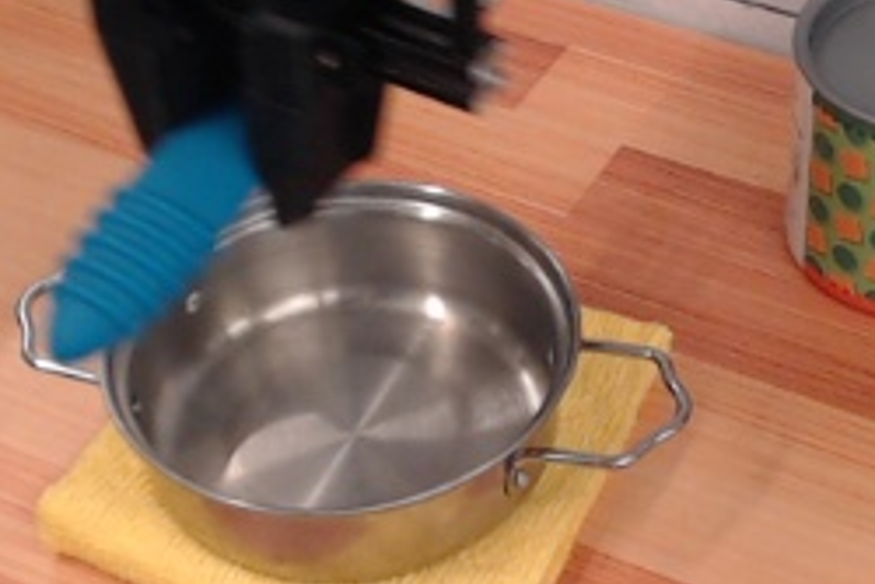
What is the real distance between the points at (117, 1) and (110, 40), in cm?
1.0
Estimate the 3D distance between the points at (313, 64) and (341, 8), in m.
0.011
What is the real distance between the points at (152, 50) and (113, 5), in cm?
1.1
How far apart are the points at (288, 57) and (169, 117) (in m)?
0.043
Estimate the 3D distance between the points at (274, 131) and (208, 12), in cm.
2.5
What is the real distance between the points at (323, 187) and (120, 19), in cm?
4.6
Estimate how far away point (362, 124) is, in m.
0.399
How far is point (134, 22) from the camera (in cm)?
37.4
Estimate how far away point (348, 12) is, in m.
0.360
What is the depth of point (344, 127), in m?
0.395
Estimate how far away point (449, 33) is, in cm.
35.4
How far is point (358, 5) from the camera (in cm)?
36.2
